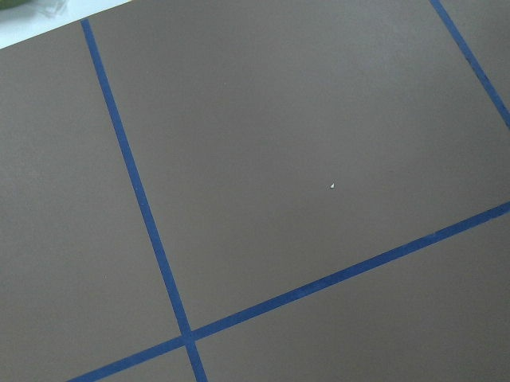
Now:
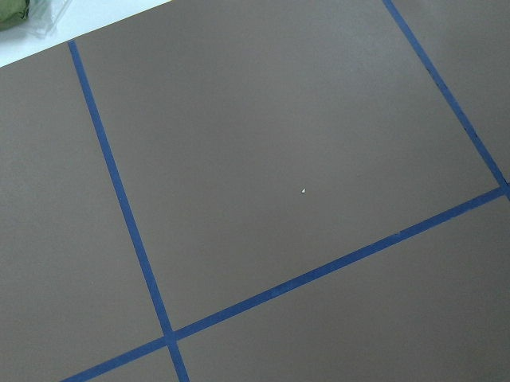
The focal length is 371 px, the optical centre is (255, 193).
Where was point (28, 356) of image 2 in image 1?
[36, 353]
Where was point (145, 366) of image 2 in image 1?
[161, 368]
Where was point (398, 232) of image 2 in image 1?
[434, 232]
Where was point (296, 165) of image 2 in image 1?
[324, 157]
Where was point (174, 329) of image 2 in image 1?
[192, 329]
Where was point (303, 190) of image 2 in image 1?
[332, 185]
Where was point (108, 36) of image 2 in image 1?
[125, 14]
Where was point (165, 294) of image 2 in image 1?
[183, 292]
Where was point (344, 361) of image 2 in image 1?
[374, 369]
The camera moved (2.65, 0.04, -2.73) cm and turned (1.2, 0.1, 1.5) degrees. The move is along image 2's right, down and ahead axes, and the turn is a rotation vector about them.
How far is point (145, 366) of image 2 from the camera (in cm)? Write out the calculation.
In image 1: (161, 368)
Lens distortion: small
Corrected for the turn = (161, 368) rotated by (-1.2, -0.1, -1.5) degrees = (164, 380)
Disparity in x = 164 - 145 = 19 px
Pixels from centre = 164 - 255 = -91 px
Depth = (focal length * move right - pixels from centre * move ahead) / disparity = (371 * 2.65 - (-91) * (-2.73)) / 19 = (983.15 - 248.43) / 19 = 734.72 / 19 = 38.7 cm
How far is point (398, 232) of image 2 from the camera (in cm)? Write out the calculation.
In image 1: (434, 232)
Lens distortion: small
Corrected for the turn = (434, 232) rotated by (-1.2, -0.1, -1.5) degrees = (435, 235)
Disparity in x = 435 - 398 = 37 px
Pixels from centre = 435 - 255 = 180 px
Depth = (focal length * move right - pixels from centre * move ahead) / disparity = (371 * 2.65 - 180 * (-2.73)) / 37 = (983.15 - (-491.4)) / 37 = 1474.55 / 37 = 39.9 cm
